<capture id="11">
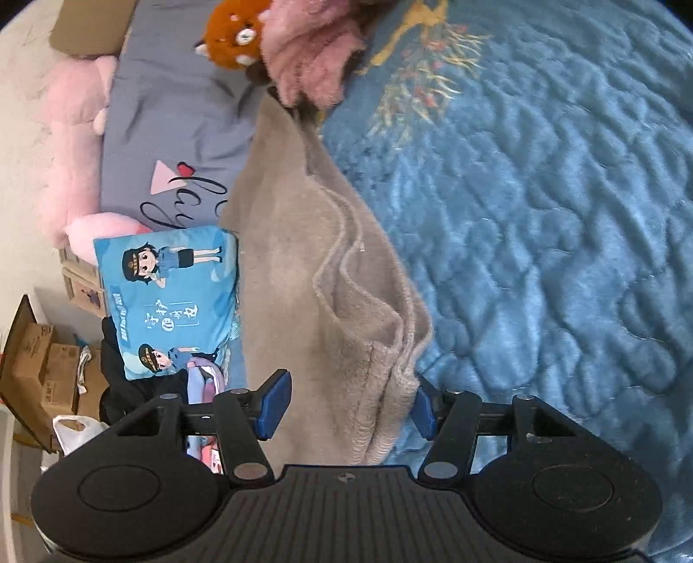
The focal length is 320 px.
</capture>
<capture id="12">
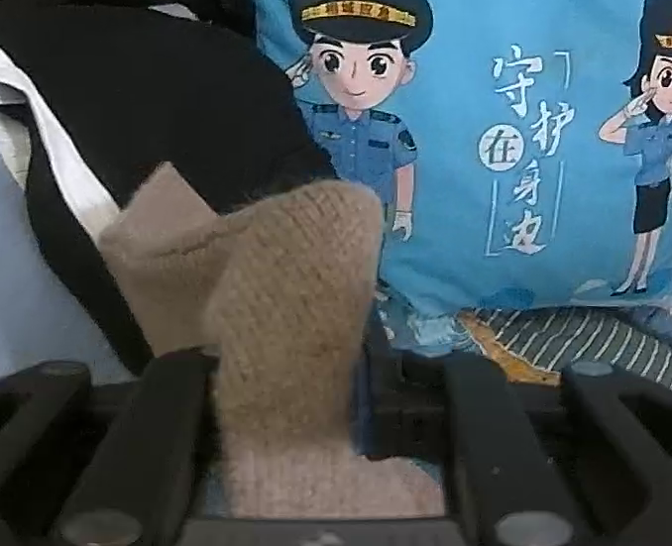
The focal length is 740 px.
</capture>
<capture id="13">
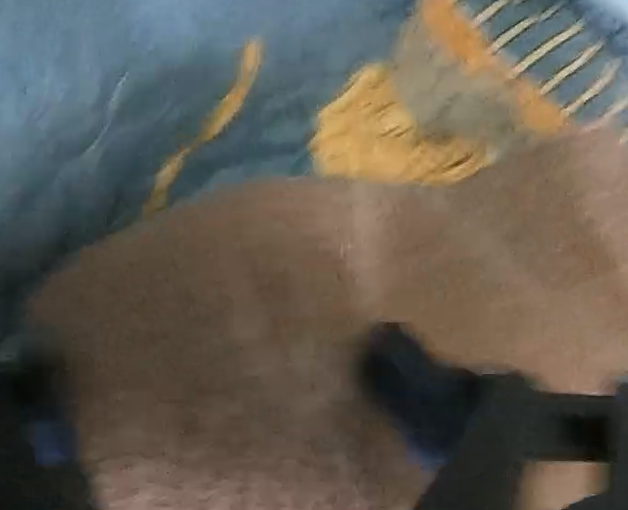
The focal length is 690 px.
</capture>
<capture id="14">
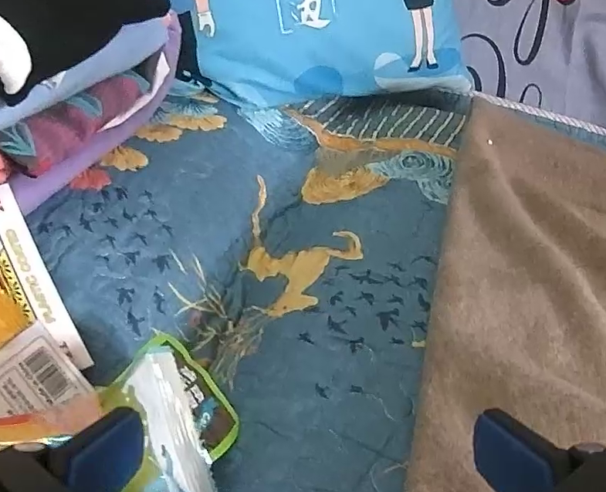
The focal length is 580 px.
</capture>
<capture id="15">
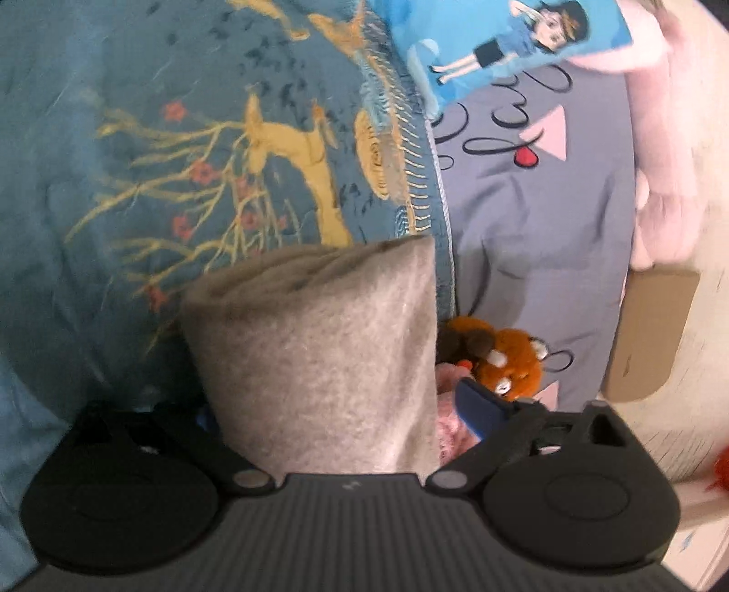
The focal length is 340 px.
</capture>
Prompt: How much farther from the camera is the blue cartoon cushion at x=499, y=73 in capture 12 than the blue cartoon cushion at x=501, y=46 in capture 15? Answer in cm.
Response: 16.2 centimeters

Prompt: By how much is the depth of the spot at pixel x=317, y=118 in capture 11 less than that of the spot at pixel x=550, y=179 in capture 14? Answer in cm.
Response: 11.0 centimeters

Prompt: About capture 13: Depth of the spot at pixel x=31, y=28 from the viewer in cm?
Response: 12.3 centimeters

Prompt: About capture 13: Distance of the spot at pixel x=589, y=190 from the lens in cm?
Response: 23.7 centimeters

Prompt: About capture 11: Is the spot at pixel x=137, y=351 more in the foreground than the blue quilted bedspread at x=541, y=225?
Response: nope

